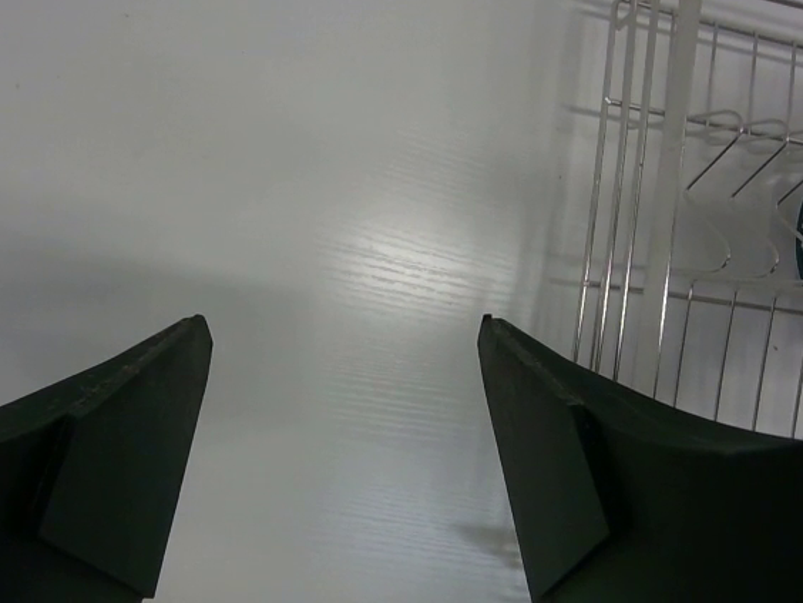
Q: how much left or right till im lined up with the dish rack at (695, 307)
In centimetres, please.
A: right 22.3
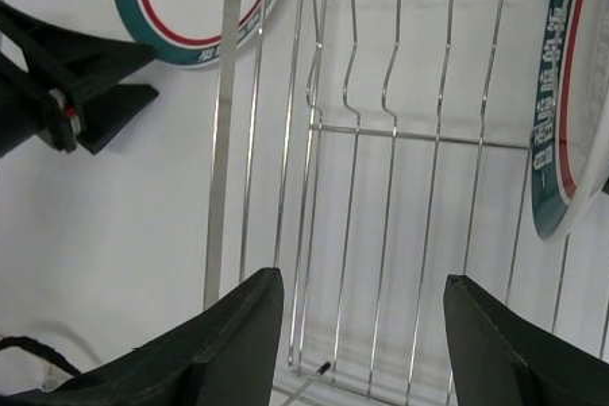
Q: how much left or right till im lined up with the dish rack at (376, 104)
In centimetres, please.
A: right 1.0
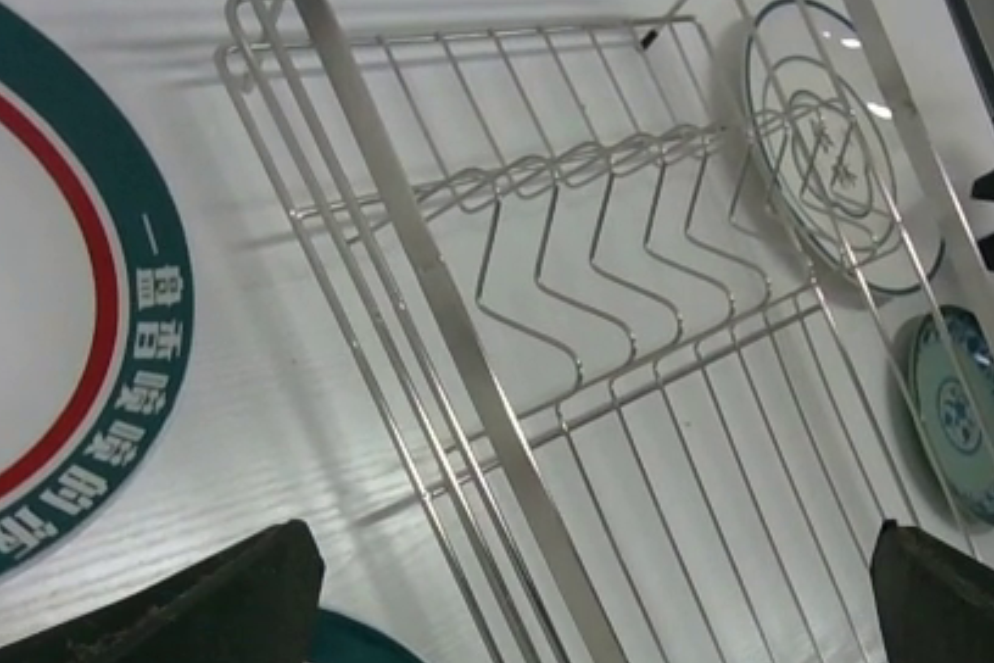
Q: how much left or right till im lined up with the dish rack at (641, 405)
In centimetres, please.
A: right 1.3
